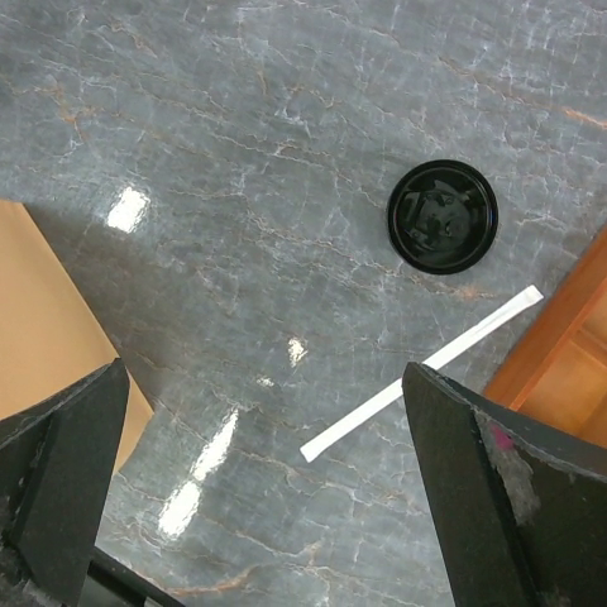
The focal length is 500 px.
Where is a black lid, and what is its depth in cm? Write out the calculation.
Position in the image: (443, 208)
Edge pixels: (443, 161), (443, 273)
Size in pixels = 273 - 161 = 112 px
Actual size ≈ 8.8 cm
Distance from the camera = focal length * actual size / size in pixels = 500 * 8.8 / 112 = 39.3 cm
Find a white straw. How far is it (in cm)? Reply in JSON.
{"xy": [530, 296], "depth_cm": 41.3}
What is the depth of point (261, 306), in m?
0.42
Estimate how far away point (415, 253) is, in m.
0.40
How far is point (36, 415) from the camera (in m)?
0.10
